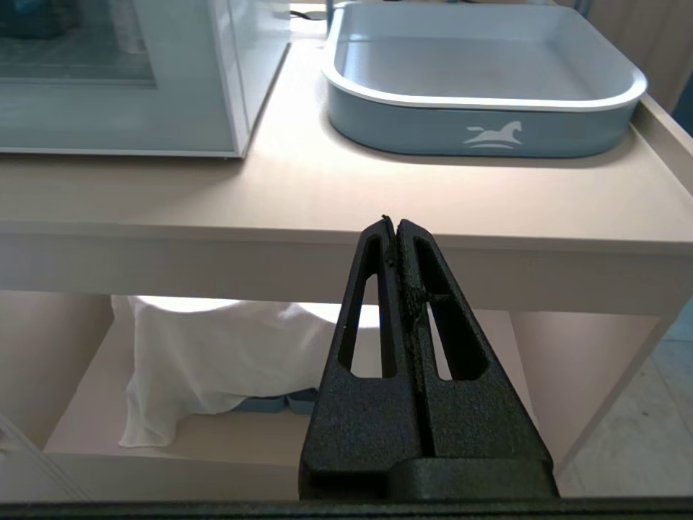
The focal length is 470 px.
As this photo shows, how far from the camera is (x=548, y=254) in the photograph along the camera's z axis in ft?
1.30

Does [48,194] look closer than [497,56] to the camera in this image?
Yes

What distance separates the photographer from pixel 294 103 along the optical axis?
1.853 feet

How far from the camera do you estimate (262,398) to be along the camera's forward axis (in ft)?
2.54

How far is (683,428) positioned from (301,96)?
1290 mm

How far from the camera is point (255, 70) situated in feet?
1.63

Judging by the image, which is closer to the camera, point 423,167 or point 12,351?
point 423,167

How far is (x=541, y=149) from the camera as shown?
463mm

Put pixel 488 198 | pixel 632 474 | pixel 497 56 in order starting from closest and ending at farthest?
1. pixel 488 198
2. pixel 497 56
3. pixel 632 474

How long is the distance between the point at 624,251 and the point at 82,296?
83.9cm

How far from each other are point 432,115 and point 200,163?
231mm

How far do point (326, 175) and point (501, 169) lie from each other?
171 millimetres

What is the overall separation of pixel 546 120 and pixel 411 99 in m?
0.13

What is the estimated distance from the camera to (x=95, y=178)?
44.5cm

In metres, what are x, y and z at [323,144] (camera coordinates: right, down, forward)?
(-0.025, -0.122, 0.495)

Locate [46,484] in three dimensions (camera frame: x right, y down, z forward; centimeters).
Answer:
(-54.2, 40.5, 85.3)

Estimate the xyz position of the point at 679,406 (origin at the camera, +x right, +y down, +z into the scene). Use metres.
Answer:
(0.899, 0.396, 1.235)

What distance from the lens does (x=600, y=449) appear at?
115.3cm

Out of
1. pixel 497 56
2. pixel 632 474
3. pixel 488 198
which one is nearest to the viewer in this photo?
pixel 488 198

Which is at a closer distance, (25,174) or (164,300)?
(25,174)

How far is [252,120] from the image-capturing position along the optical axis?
485 mm

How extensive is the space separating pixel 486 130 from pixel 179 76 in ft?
0.93

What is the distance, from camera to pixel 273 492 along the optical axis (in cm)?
80.3
